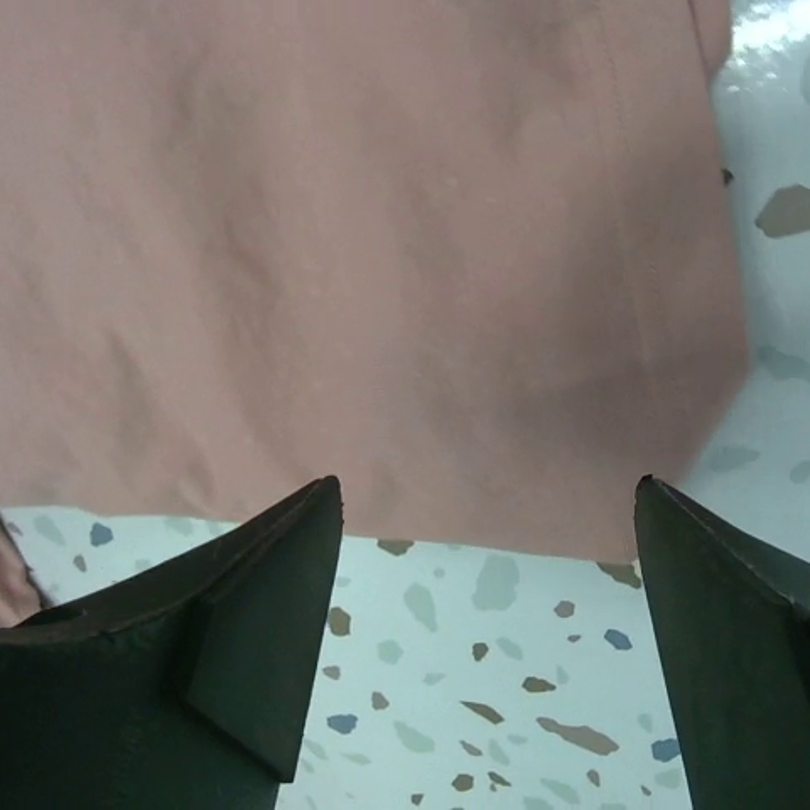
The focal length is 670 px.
aligned with the pink fabric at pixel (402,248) within 1.2 centimeters?
No.

Is the pink fabric beyond where the jaws end up after a 10 centimeters advance along their pointing direction?
No.

